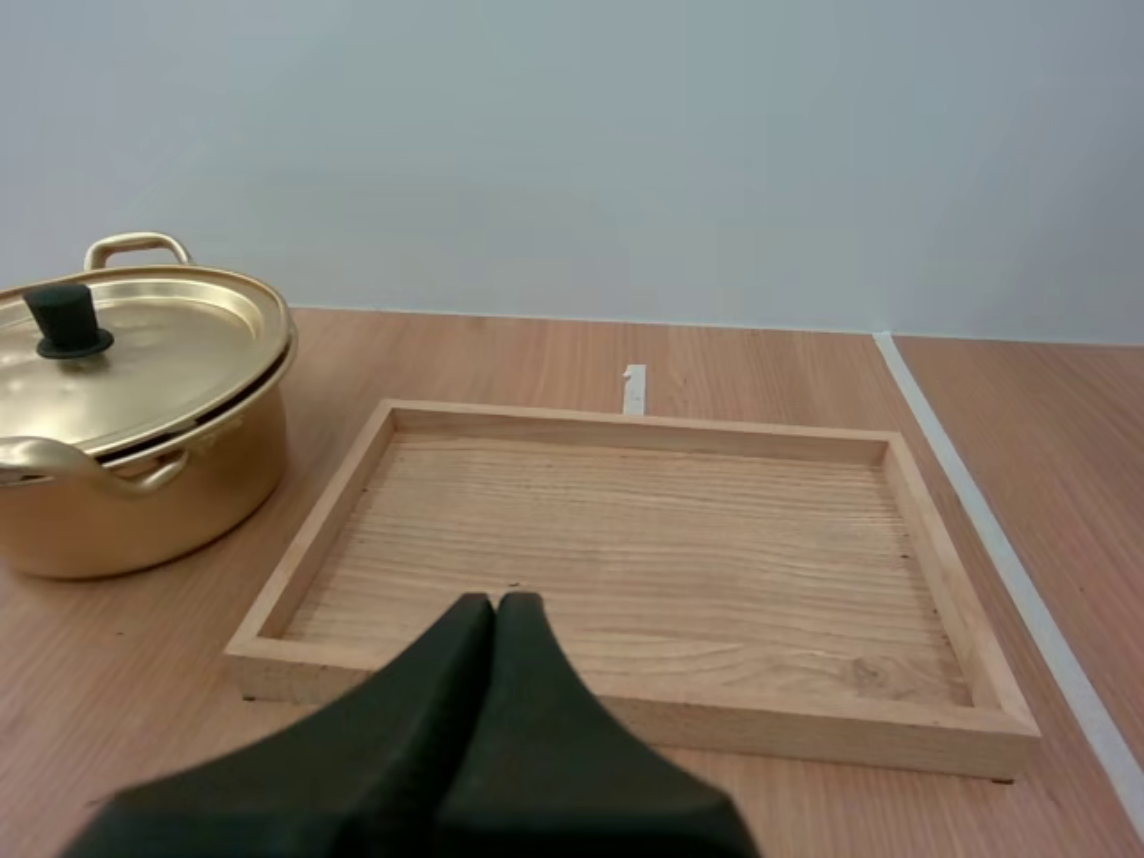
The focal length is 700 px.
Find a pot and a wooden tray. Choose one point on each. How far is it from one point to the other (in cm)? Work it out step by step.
Pot: at (145, 420), depth ~ 26.0 cm
Wooden tray: at (757, 590), depth ~ 27.4 cm
Offset in the image plane ~ 24.4 cm
Depth offset = 27.4 - 26.0 = 1.4 cm
Straight-line distance = sqrt(offset in the image plane**2 + depth offset**2) = sqrt(24.4**2 + 1.4**2) = 24.4 cm
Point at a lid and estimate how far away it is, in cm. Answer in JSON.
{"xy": [176, 338], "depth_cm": 30.6}
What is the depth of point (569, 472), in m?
0.334
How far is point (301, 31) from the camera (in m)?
0.393
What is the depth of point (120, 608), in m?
0.276
